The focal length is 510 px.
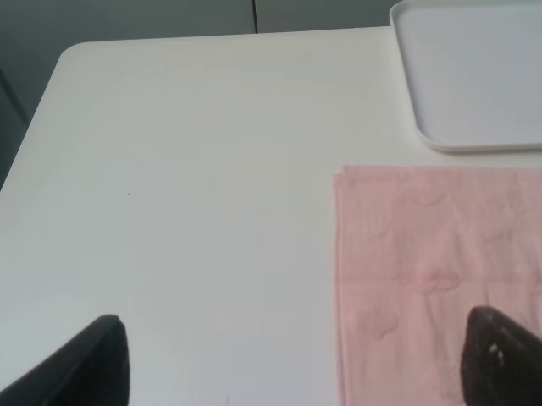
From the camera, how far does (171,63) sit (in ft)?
1.952

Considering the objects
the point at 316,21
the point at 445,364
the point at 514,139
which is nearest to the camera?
the point at 445,364

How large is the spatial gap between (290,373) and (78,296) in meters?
0.175

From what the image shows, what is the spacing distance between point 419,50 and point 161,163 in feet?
1.039

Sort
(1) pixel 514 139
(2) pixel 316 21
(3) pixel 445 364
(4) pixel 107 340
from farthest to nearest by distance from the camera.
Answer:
1. (2) pixel 316 21
2. (1) pixel 514 139
3. (3) pixel 445 364
4. (4) pixel 107 340

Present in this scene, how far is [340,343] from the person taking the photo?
1.210 feet

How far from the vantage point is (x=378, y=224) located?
0.431 m

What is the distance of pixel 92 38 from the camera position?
2.332 ft

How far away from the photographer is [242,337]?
37.8cm

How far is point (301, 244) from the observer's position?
0.425m

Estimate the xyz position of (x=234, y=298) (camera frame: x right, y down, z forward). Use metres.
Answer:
(-0.028, 0.075, 0.398)

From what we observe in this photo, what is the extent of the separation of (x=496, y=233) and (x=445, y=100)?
0.558 ft

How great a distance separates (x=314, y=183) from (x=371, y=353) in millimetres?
163

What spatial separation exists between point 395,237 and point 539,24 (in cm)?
36.6

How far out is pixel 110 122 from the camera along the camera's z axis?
20.99 inches

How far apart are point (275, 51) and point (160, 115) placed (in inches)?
6.36

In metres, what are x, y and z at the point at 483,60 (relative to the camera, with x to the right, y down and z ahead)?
(0.232, -0.153, 0.568)

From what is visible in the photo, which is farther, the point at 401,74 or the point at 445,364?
the point at 401,74

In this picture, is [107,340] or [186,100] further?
[186,100]

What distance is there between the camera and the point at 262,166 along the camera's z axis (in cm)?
48.4

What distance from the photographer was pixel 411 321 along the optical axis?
0.375m

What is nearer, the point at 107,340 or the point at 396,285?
the point at 107,340

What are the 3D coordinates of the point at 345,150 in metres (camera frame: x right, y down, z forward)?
(0.072, -0.048, 0.491)
